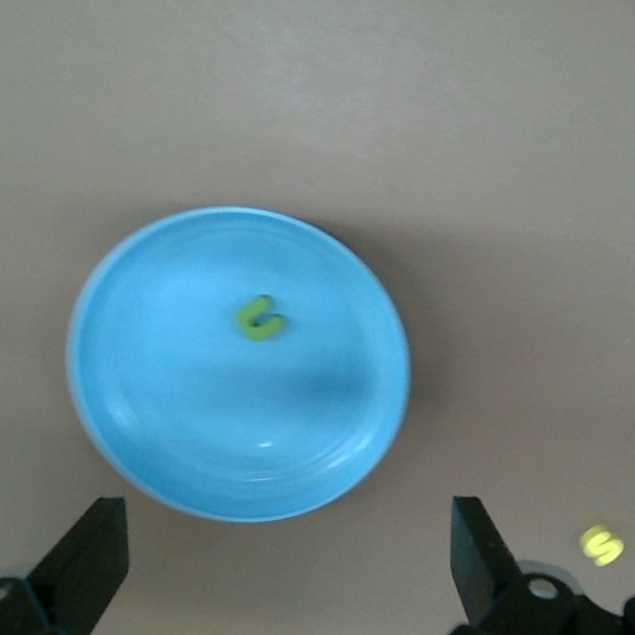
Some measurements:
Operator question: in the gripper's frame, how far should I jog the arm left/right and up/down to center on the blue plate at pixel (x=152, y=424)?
9.9 centimeters to the left, 3.2 centimeters down
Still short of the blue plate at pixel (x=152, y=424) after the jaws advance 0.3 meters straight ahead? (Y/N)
N
